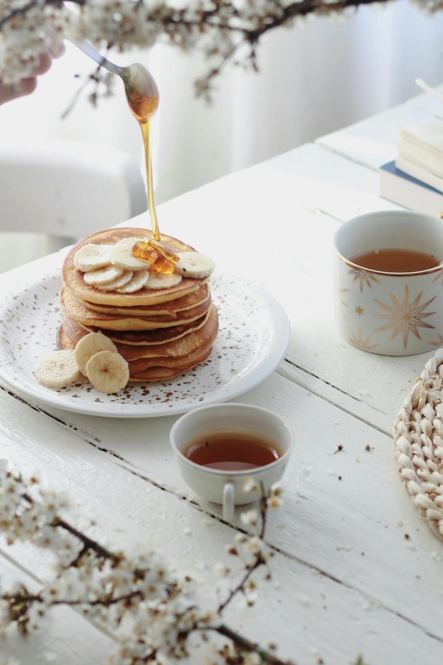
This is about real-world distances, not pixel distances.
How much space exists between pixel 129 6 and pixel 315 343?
629 millimetres

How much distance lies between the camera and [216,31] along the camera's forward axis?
1.59ft

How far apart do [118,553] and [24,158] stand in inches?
38.4

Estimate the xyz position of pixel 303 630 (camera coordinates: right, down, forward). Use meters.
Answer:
(0.06, 0.22, 0.72)

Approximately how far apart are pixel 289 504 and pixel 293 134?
132cm

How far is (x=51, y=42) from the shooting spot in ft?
1.69

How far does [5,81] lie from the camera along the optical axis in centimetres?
50

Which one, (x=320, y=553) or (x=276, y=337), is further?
(x=276, y=337)

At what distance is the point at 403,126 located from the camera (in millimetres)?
1277

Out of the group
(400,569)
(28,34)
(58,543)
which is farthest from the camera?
(400,569)

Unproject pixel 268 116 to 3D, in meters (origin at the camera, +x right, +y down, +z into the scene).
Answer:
(0.10, -0.44, 1.99)

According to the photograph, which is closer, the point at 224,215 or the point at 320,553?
the point at 320,553

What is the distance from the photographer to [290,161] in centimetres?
147

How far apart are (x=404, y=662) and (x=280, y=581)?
4.6 inches

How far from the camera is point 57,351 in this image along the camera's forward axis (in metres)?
1.01

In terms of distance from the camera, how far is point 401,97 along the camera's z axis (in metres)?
2.09

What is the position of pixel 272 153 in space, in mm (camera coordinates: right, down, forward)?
(106, -374, 2040)

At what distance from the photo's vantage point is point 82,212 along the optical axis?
1.50 meters

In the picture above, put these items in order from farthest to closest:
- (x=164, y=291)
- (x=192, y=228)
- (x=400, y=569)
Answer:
(x=192, y=228), (x=164, y=291), (x=400, y=569)

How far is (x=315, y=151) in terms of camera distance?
4.91ft

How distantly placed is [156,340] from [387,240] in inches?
11.9

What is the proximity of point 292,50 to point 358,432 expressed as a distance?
1202 mm

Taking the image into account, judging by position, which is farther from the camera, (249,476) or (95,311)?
(95,311)
